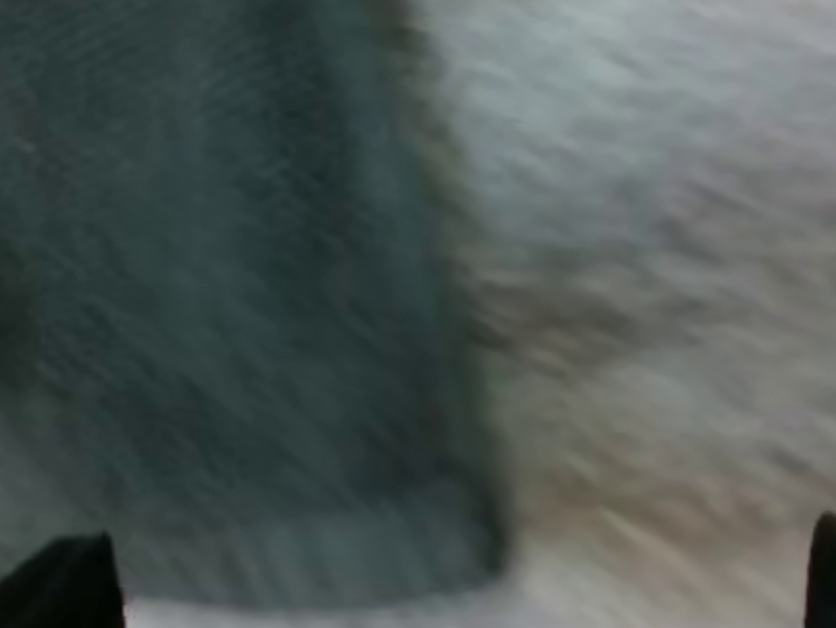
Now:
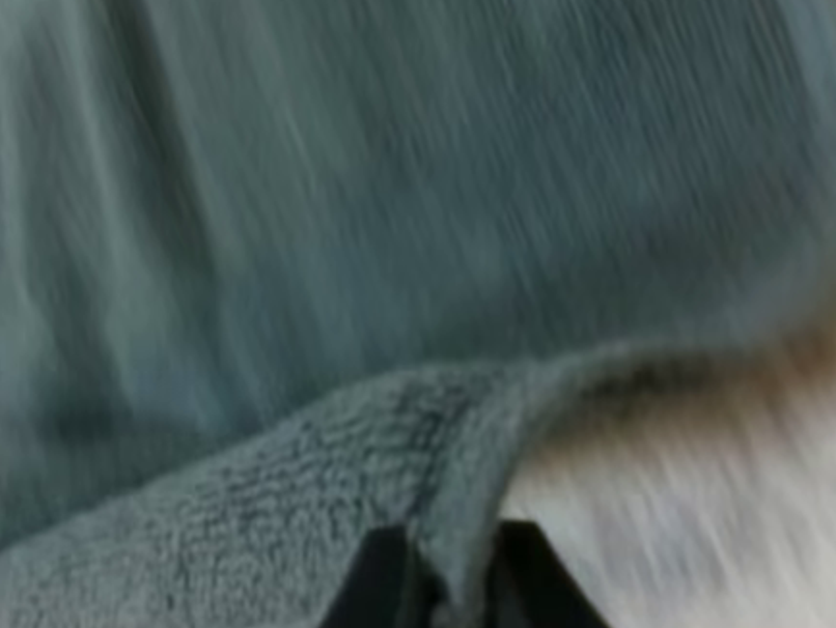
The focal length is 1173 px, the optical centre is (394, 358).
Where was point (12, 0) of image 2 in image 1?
out of view
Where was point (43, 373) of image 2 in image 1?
out of view
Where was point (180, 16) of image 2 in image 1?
out of view
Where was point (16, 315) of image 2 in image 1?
out of view
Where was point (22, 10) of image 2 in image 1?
out of view
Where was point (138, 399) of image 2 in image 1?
out of view
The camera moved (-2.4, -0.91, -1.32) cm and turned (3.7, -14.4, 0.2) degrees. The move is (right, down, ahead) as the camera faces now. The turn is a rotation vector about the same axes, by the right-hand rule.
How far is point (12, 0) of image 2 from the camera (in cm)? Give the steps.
Same point in image 1: out of view, so can't triangulate
Depth ≈ 30.6 cm
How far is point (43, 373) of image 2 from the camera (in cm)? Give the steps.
Same point in image 1: out of view, so can't triangulate
Depth ≈ 33.6 cm
